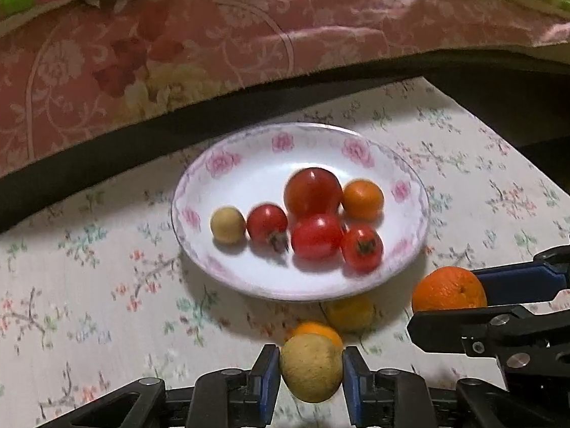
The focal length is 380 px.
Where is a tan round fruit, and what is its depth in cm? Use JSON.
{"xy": [227, 226], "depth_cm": 24.9}
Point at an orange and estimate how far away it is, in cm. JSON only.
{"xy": [450, 290], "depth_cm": 15.7}
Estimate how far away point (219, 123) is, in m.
0.33
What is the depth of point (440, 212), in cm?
30.6
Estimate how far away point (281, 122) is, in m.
0.35
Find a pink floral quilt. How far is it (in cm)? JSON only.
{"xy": [165, 42], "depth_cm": 25.8}
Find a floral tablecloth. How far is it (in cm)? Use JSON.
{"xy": [39, 310], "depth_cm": 22.3}
